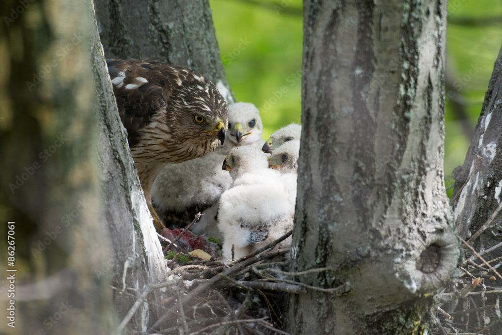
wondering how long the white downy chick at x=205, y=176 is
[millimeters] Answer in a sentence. Judging from the image, the white downy chick at x=205, y=176 is about 268mm long.
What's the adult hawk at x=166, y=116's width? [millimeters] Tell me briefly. The true width of the adult hawk at x=166, y=116 is 170mm.
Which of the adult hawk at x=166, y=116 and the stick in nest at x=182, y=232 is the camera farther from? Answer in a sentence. Looking at the adult hawk at x=166, y=116 and the stick in nest at x=182, y=232, the one further back is the adult hawk.
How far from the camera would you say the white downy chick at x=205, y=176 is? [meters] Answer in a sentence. In camera coordinates, the white downy chick at x=205, y=176 has a depth of 1.211m.
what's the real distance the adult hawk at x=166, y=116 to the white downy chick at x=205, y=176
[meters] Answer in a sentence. A straight line from the adult hawk at x=166, y=116 to the white downy chick at x=205, y=176 would be 0.139m long.
